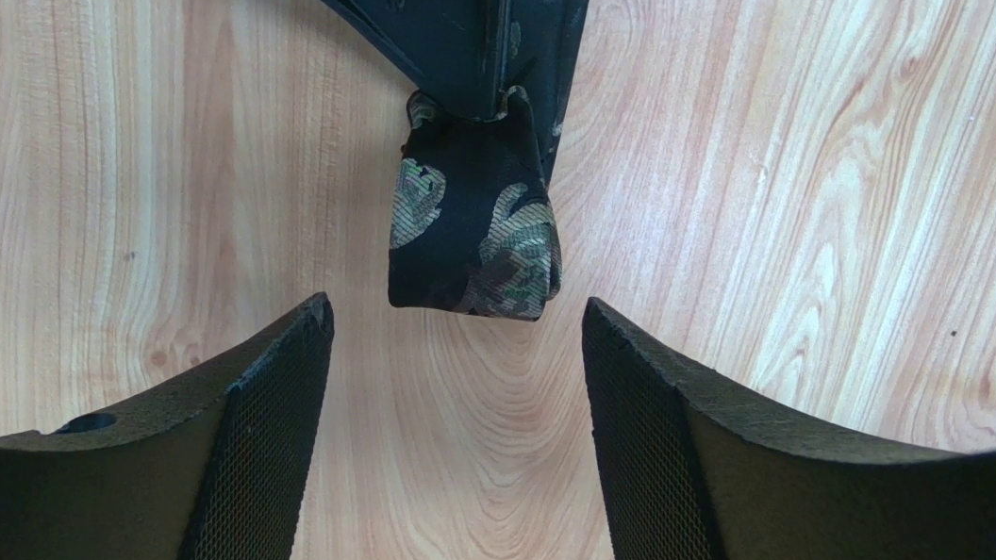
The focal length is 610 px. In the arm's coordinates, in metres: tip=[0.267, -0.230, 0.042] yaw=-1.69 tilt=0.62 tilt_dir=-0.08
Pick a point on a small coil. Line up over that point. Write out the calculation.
Small coil: pixel (470, 240)
Spot straight below the gripper: (460, 272)
Error right in the picture ≈ 0.003 m
Error up in the picture ≈ 0.023 m
Picture right, in the arm's axes = (cos(yaw), sin(yaw)) = (cos(-1.69), sin(-1.69)) = (-0.119, -0.993)
Picture up, in the arm's axes = (-sin(yaw), cos(yaw)) = (0.993, -0.119)
Move = error right · picture right + error up · picture up = 0.003 · (-0.119, -0.993) + 0.023 · (0.993, -0.119) = (0.022, -0.006) m
New position = tip + move = (0.267, -0.230) + (0.022, -0.006) = (0.289, -0.236) m
Distance to move = √(0.022² + (-0.006)²) = 0.023 m
Lined up already (within 0.02 m)? 0.023 ≥ 0.02, so no
